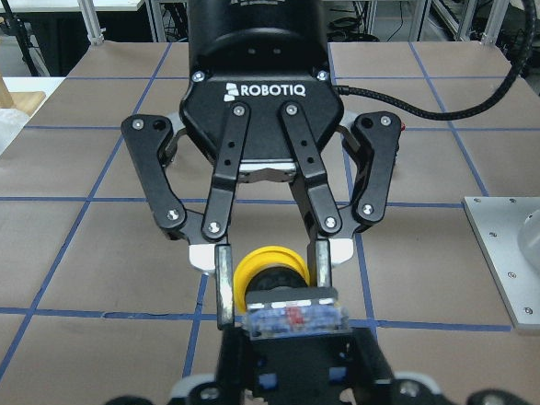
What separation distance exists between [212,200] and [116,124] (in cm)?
85.4

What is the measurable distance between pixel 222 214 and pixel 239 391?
89 mm

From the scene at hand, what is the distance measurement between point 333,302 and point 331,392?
0.04 m

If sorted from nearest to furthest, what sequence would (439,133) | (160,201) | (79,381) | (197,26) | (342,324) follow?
(342,324) → (160,201) → (197,26) → (79,381) → (439,133)

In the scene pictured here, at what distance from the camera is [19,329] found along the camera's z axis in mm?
584

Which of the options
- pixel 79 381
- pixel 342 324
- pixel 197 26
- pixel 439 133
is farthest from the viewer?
pixel 439 133

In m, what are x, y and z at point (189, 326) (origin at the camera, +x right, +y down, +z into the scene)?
(-0.111, 0.170, 0.585)

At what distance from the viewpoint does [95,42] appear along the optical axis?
1292mm

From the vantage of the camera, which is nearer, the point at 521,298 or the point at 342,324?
the point at 342,324

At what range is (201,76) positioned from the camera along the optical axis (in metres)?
0.21

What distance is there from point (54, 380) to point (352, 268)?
434 mm

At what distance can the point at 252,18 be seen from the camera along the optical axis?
19.4 cm

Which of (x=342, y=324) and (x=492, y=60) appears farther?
(x=492, y=60)

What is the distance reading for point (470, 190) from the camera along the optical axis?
0.79 m

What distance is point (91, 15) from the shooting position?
1.25 m

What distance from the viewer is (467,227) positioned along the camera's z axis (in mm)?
715

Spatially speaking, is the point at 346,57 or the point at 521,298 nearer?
the point at 521,298

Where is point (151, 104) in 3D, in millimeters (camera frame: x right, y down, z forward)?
(-287, -237, 1027)

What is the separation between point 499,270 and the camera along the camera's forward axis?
2.084ft

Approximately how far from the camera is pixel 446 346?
0.56 metres

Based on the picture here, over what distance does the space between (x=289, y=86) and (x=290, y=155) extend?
0.04m

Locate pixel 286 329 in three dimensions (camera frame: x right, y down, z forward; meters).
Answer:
(0.005, 0.042, 0.142)

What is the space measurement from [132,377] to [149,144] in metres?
0.43
